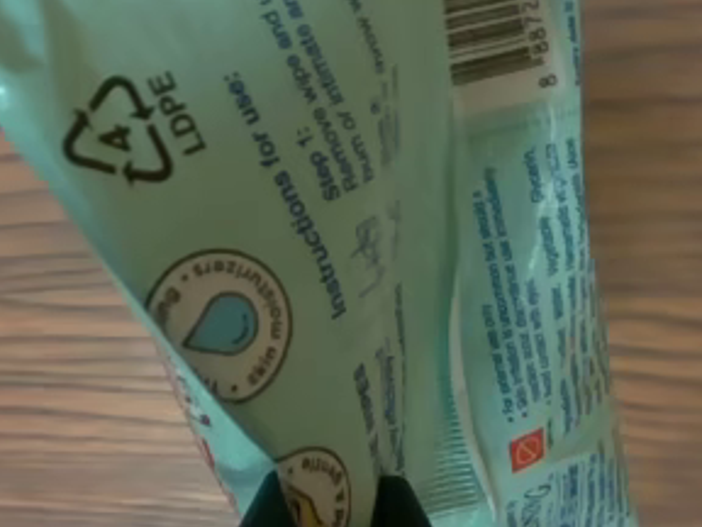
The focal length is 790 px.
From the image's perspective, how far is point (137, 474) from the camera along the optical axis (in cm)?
22.3

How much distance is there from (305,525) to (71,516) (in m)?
0.18

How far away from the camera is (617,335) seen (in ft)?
0.64

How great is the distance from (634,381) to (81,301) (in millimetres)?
139

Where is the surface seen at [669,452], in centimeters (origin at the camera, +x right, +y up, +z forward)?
(8.5, -5.0, 21.3)

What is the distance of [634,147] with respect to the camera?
0.553 feet

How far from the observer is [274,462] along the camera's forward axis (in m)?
0.08

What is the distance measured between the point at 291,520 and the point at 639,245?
12.8 centimetres

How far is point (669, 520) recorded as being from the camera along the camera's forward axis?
226 millimetres

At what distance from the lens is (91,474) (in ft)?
0.73

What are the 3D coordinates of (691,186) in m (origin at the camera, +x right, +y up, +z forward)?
(0.075, 0.017, 0.173)

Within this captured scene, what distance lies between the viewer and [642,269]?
0.18 m

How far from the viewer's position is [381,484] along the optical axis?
0.09m

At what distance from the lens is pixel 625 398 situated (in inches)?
8.05

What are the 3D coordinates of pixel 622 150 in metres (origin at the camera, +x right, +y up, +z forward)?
(0.058, 0.024, 0.169)
